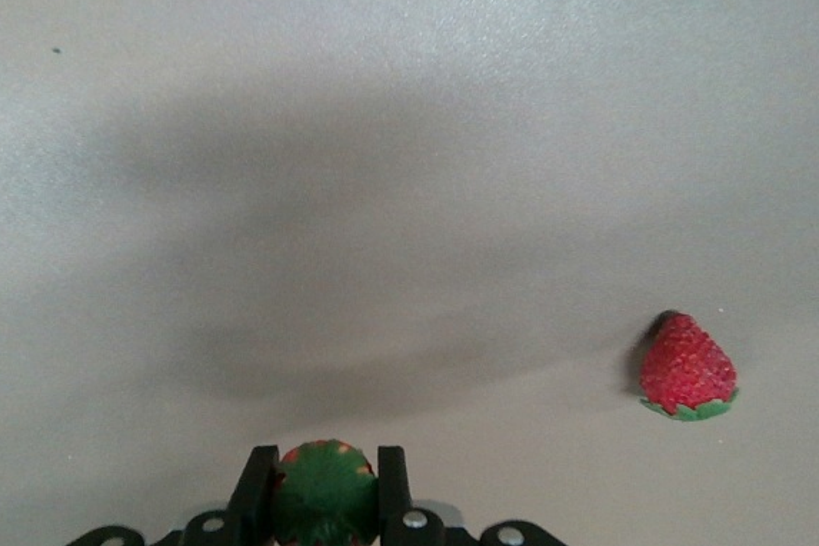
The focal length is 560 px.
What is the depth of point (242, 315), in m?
0.216
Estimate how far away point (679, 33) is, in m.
0.175
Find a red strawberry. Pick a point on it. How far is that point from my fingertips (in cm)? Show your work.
Where the fingertips would meet: pixel (328, 473), depth ≈ 16.4 cm
Red strawberry: pixel (686, 373), depth ≈ 19.3 cm
Forward = object depth - fingertip depth = 19.3 - 16.4 = 2.9 cm
Right of the fingertips ≈ 12.4 cm
Down from the fingertips ≈ -2.4 cm
Straight-line distance = √(forward² + right² + down²) = √(2.9² + 12.4² + (-2.4)²) = 13.0 cm
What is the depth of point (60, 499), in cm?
25.2
